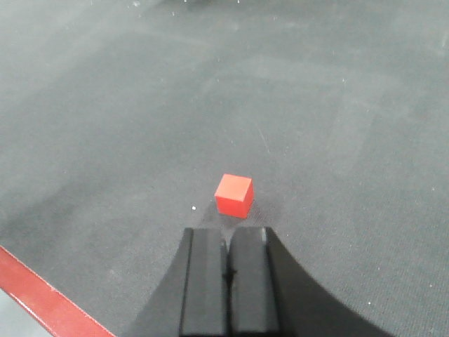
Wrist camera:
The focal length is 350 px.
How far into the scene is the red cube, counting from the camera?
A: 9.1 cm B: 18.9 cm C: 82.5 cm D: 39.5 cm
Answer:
D
